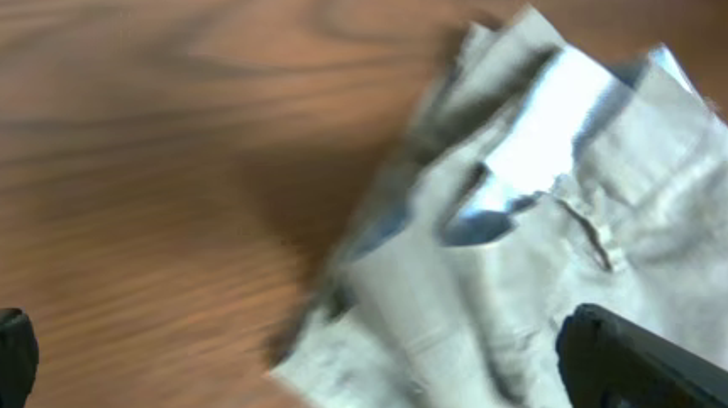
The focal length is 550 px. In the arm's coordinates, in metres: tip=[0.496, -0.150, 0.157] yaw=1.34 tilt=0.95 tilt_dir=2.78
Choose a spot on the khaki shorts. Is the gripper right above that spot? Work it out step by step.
Khaki shorts: pixel (662, 232)
Going straight down, the gripper lands at: (226, 391)
Error right in the picture: about 0.195 m
Error up in the picture: about 0.070 m
Picture right, in the arm's axes = (cos(yaw), sin(yaw)) = (cos(1.34), sin(1.34)) = (0.229, 0.973)
Picture up, in the arm's axes = (-sin(yaw), cos(yaw)) = (-0.973, 0.229)
Move = error right * picture right + error up * picture up = 0.195 * (0.229, 0.973) + 0.070 * (-0.973, 0.229) = (-0.023, 0.206) m
Goal = tip + move = (0.496, -0.150) + (-0.023, 0.206) = (0.473, 0.056) m
Length of the move = sqrt((-0.023)^2 + 0.206^2) = 0.207 m
Lined up (within 0.02 m)? 0.207 >= 0.02, so no
